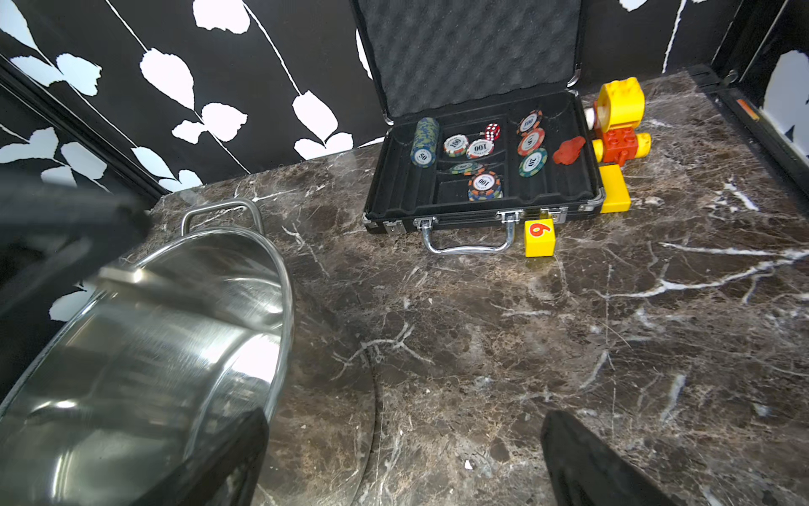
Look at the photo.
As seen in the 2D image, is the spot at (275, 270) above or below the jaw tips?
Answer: above
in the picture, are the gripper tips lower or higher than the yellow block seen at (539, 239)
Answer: lower
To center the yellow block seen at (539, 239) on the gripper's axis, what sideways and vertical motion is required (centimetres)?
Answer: right: 14.1 centimetres, then down: 2.6 centimetres
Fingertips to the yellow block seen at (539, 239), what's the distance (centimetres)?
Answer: approx. 25.4 centimetres
